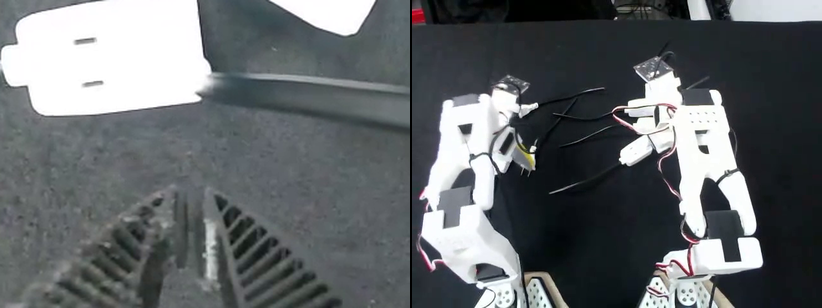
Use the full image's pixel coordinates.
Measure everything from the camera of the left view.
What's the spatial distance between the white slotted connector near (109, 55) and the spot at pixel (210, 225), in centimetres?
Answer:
Going straight from the white slotted connector near (109, 55) to the spot at pixel (210, 225) covers 5.8 cm.
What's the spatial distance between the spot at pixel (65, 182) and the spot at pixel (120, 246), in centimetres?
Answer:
Going straight from the spot at pixel (65, 182) to the spot at pixel (120, 246) covers 7.9 cm.
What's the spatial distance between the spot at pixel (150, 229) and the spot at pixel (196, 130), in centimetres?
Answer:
Going straight from the spot at pixel (150, 229) to the spot at pixel (196, 130) covers 6.4 cm.
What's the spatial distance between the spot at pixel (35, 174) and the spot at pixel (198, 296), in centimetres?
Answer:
Going straight from the spot at pixel (35, 174) to the spot at pixel (198, 296) covers 7.0 cm.
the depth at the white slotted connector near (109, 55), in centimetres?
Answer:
Measured from the camera, the white slotted connector near (109, 55) is 15.2 cm away.
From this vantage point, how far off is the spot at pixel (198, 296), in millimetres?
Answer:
Relative to the camera, the spot at pixel (198, 296) sits at a depth of 200 mm.
